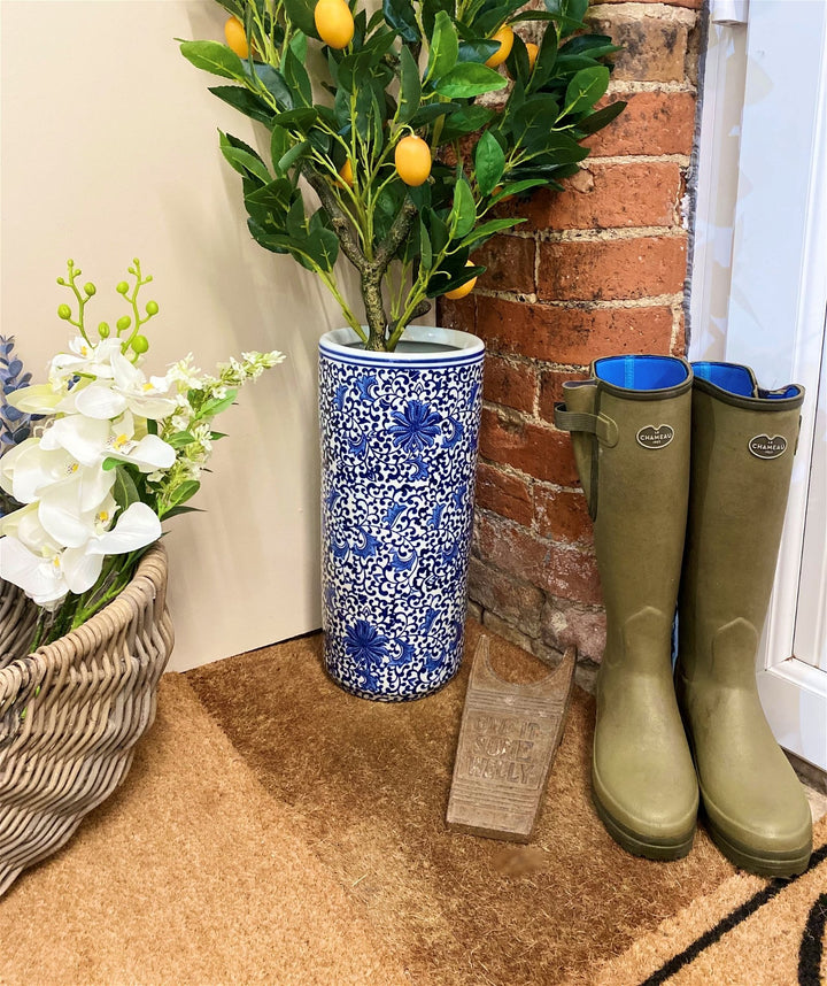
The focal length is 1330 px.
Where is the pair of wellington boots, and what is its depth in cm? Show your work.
Pixel: (720, 577)
Endpoints: (670, 356), (734, 862)
Apparent size = √((734 - 670)² + (862 - 356)²) = 510 px
Physical size ≈ 42.4 cm
Distance = focal length × physical size / apparent size = 1330 × 42.4 / 510 = 110.6 cm
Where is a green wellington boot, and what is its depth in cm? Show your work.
Pixel: (737, 615)
Endpoints: (727, 363), (744, 867)
Apparent size = √((744 - 727)² + (867 - 363)²) = 504 px
Physical size ≈ 41.6 cm
Distance = focal length × physical size / apparent size = 1330 × 41.6 / 504 = 109.8 cm
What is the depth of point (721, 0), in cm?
110.3
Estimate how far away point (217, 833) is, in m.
1.104
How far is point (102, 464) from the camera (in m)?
0.992
